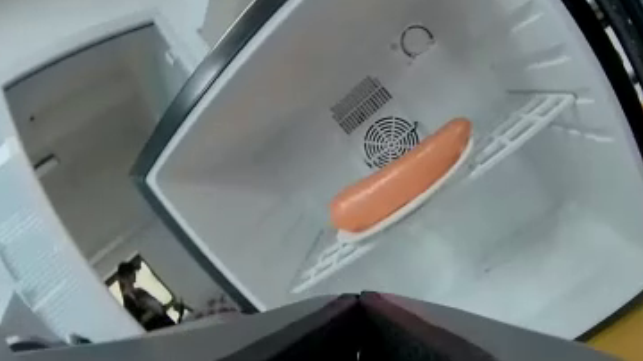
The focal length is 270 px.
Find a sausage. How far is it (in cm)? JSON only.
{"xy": [379, 193], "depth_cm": 25.4}
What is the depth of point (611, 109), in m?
0.162
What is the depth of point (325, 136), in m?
0.412
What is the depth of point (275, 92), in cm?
28.3
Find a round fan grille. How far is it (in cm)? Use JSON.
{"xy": [392, 136], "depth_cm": 38.9}
